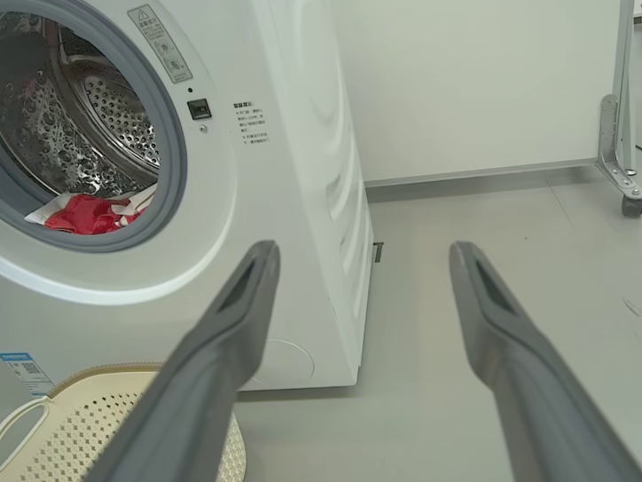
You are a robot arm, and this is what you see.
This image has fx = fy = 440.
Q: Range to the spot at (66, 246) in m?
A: 0.601 m
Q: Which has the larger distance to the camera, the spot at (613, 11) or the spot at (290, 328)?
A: The spot at (613, 11)
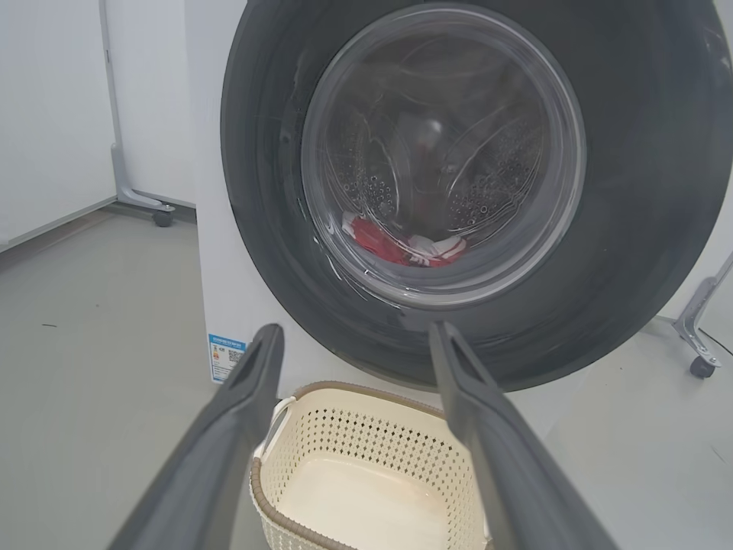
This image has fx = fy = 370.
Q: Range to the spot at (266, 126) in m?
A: 0.421 m
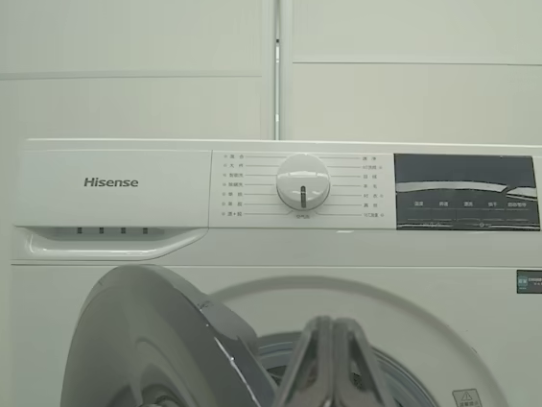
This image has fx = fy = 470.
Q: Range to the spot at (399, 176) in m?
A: 0.473 m
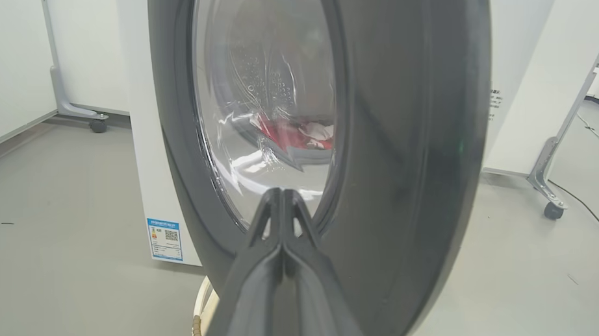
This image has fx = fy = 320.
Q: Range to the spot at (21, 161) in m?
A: 0.915 m
